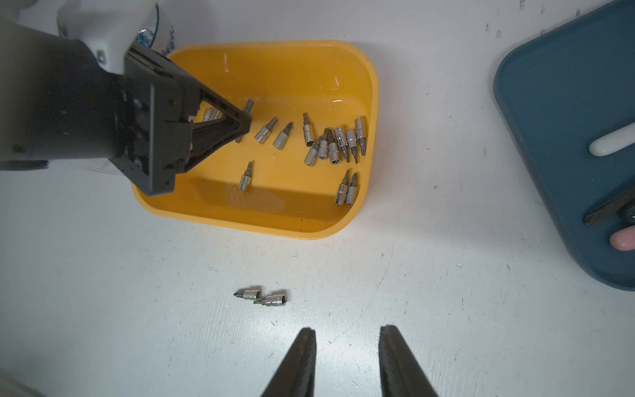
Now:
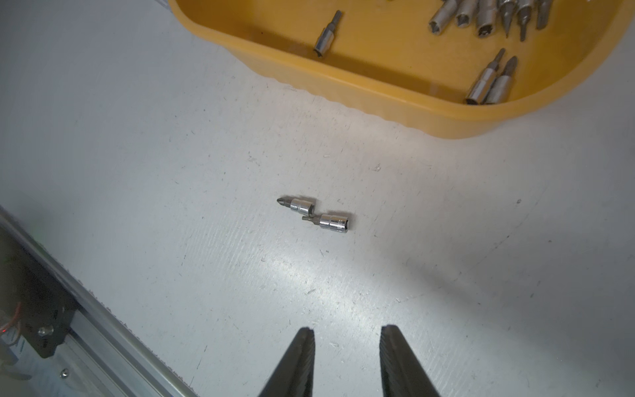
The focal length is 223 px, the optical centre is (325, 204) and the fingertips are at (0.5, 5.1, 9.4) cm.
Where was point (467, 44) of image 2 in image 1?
[329, 168]
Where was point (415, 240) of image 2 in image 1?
[331, 296]
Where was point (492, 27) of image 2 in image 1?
[339, 160]
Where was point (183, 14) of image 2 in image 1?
[148, 205]
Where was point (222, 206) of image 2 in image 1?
[194, 310]
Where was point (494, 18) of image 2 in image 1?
[338, 156]
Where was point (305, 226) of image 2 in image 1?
[257, 307]
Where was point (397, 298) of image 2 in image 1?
[328, 340]
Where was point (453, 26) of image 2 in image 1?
[319, 160]
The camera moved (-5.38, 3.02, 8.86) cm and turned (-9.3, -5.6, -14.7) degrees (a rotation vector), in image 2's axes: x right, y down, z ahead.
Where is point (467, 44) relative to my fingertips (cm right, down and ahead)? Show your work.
Same point in image 1: (329, 168)
Lens distortion: small
Corrected for the turn = (329, 168) rotated by (9.3, 5.6, 14.7) degrees = (366, 135)
Parallax in x = 366 - 467 = -101 px
Pixels from centre = 366 - 325 = 41 px
Depth = (focal length · move right - pixels from centre · move ahead) / parallax = (223 · (-5.38) - 41 · 8.86) / (-101) = (-1199.74 - 363.26) / (-101) = -1563 / (-101) = 15.5 cm
Right of the camera ≈ 9.9 cm
Down from the camera ≈ -10.5 cm
From the fingertips = (right, down, depth) - fingertips = (9.9, -10.5, 15.5) - (0.5, 5.1, 9.4) = (9.4, -15.6, 6.1) cm
Between the fingers? no
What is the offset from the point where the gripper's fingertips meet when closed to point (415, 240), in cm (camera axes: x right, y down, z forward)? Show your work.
Same point in image 1: (331, 296)
Lens distortion: small
Corrected for the turn = (331, 296) rotated by (9.3, 5.6, 14.7) degrees = (334, 258)
Parallax in x = 334 - 415 = -81 px
Pixels from centre = 334 - 325 = 9 px
Depth = (focal length · move right - pixels from centre · move ahead) / parallax = (223 · (-5.38) - 9 · 8.86) / (-81) = (-1199.74 - 79.74) / (-81) = -1279.48 / (-81) = 15.8 cm
Right of the camera ≈ 6.4 cm
Down from the camera ≈ 2.4 cm
From the fingertips = (right, down, depth) - fingertips = (6.4, 2.4, 15.8) - (0.5, 5.1, 9.4) = (5.9, -2.7, 6.4) cm
Between the fingers? no
